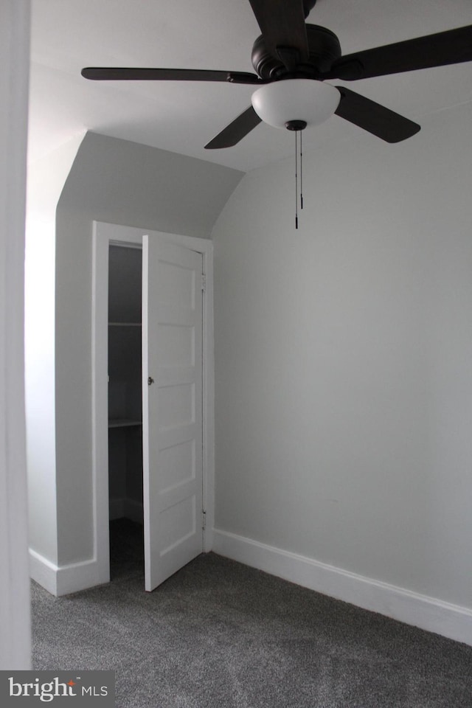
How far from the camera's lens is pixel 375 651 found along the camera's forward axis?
8.30 ft

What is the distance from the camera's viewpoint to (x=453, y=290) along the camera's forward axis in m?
2.66

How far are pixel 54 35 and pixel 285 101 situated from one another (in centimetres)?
102

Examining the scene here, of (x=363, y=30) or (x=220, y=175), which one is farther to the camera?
(x=220, y=175)

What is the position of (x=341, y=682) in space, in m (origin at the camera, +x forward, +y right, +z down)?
(2.30, 0.45, 1.40)

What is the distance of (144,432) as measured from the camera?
3.17 meters

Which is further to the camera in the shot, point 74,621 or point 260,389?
point 260,389

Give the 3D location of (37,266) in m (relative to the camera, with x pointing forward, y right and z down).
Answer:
(3.35, -1.22, -0.54)

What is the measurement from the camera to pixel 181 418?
3.57 metres

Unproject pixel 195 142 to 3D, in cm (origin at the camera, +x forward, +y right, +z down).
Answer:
(313, -24, -122)

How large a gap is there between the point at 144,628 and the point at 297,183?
266 centimetres

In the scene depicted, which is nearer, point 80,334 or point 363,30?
point 363,30

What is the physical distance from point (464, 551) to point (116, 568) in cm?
213

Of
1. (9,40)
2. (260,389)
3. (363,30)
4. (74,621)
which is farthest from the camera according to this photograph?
(260,389)

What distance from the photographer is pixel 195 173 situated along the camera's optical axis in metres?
3.47

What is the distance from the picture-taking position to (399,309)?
2.87 metres

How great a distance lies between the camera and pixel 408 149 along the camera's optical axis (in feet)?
9.25

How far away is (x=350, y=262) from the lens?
3086 mm

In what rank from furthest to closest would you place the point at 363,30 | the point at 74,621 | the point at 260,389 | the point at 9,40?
the point at 260,389 > the point at 74,621 > the point at 363,30 > the point at 9,40

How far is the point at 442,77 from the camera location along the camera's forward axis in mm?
2350

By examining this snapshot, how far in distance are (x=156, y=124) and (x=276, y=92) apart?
60.0 inches

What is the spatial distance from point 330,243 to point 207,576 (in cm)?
219

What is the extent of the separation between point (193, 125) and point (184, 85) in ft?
1.57
